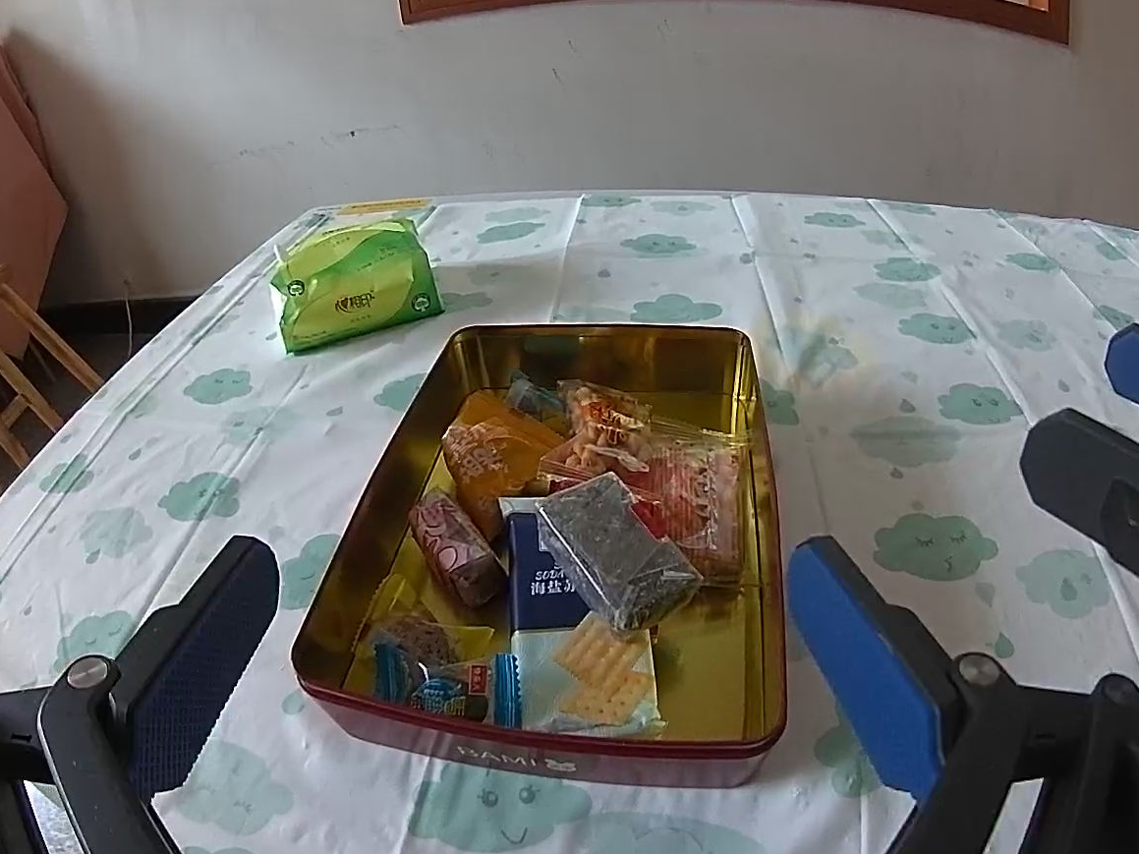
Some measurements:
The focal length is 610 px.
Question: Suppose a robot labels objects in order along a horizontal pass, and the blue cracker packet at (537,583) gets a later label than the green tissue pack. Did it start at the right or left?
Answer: Left

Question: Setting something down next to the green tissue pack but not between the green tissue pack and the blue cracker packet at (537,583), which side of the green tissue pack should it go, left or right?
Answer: Left

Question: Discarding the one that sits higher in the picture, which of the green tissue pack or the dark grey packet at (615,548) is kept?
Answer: The dark grey packet

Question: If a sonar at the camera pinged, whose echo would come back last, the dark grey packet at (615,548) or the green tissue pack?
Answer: The green tissue pack

